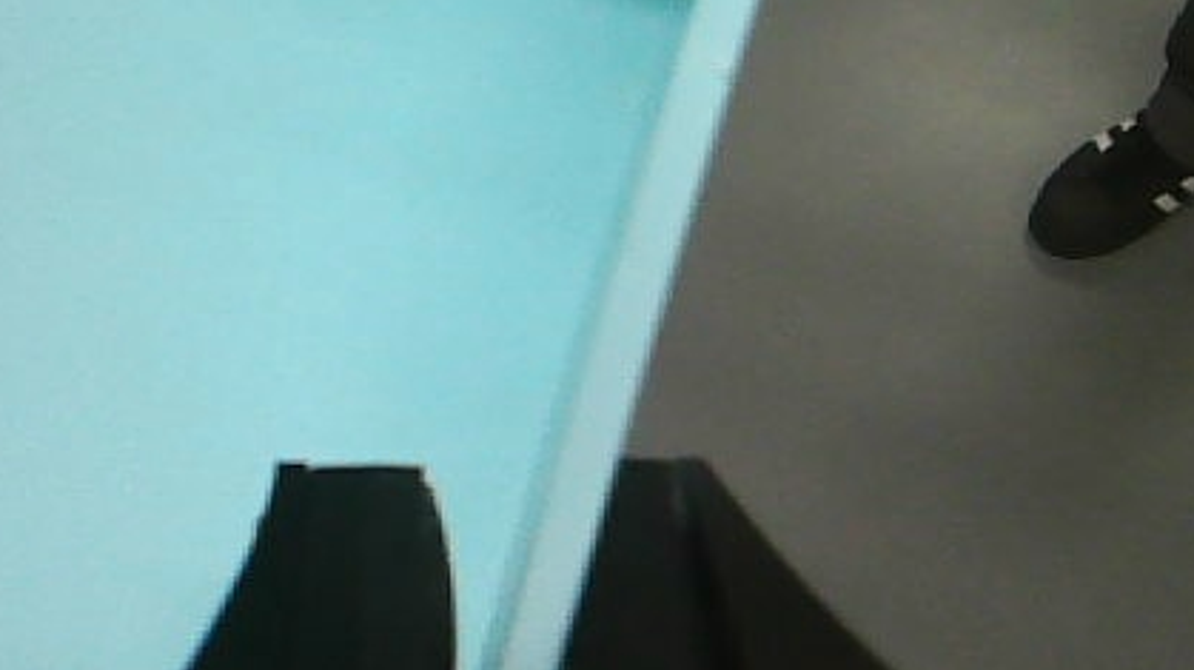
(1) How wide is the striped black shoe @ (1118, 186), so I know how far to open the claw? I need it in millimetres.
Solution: 94 millimetres
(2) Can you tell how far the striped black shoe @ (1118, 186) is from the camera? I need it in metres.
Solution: 1.268 metres
